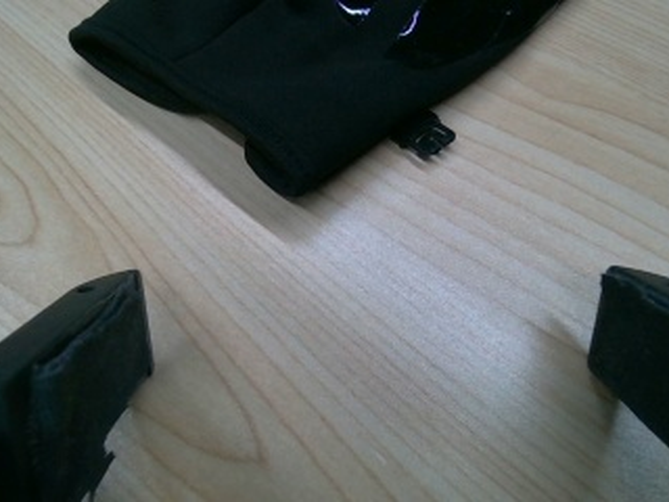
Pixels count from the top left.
<question>Depth estimate for the spot at pixel [13, 44], please. Use centimeters. Just the number.</question>
<answer>14.3</answer>
<question>What's the distance between the spot at pixel [262, 270] and the spot at pixel [490, 318]? Use centimeters. Just the number.</question>
<answer>5.4</answer>
<question>How far away does the spot at pixel [490, 318] sit from the point where this was shot? Use centimeters. Just the number.</question>
<answer>10.4</answer>
<question>Which is further off, the spot at pixel [262, 270] or the spot at pixel [419, 67]?</question>
<answer>spot at pixel [419, 67]</answer>
<question>Estimate how far from the lens the spot at pixel [557, 312] is. Use centimeters. Just the number.</question>
<answer>10.6</answer>
